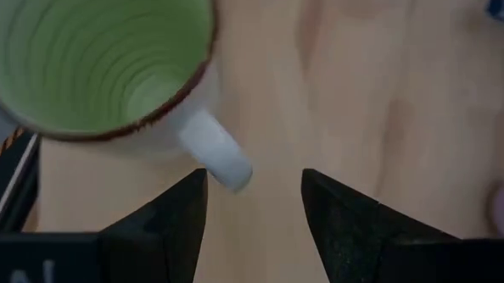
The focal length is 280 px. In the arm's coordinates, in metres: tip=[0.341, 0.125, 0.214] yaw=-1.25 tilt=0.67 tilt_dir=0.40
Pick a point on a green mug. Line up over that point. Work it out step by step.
Green mug: at (73, 36)
Where the gripper would land: (257, 200)
Offset right in the picture ≈ -0.082 m
Offset up in the picture ≈ 0.064 m
Picture right, in the arm's axes = (cos(yaw), sin(yaw)) = (cos(-1.25), sin(-1.25)) = (0.315, -0.949)
Picture up, in the arm's axes = (-sin(yaw), cos(yaw)) = (0.949, 0.315)
Move = offset right × picture right + offset up × picture up = -0.082 × (0.315, -0.949) + 0.064 × (0.949, 0.315) = (0.035, 0.098) m
Target = tip + move = (0.341, 0.125) + (0.035, 0.098) = (0.376, 0.223) m
Distance to move = √(0.035² + 0.098²) = 0.104 m
Lined up already (within 0.02 m)? 0.104 ≥ 0.02, so no
